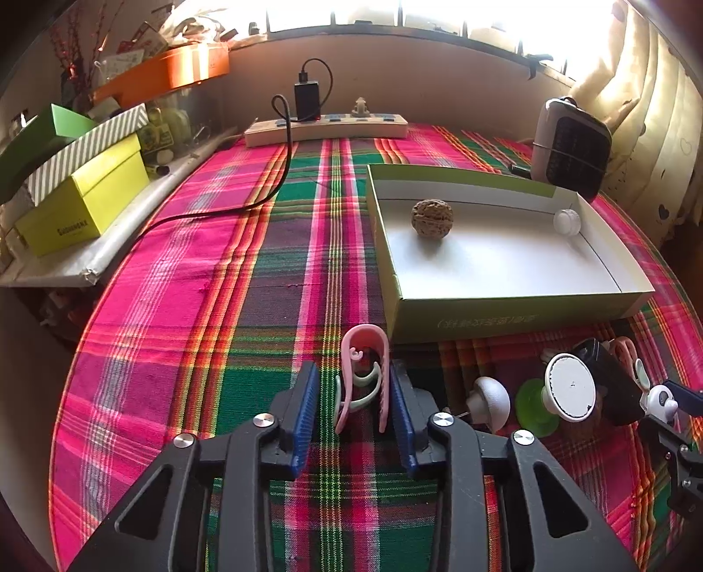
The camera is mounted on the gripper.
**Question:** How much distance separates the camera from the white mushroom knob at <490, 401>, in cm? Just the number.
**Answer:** 9.4

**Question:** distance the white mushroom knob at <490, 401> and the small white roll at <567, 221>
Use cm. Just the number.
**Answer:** 21.2

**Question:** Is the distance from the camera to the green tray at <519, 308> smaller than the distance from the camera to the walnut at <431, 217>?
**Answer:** yes

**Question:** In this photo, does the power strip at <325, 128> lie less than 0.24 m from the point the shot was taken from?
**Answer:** no

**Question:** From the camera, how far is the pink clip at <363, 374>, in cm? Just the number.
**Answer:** 12.2

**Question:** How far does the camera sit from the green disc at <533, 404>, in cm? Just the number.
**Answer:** 10.6

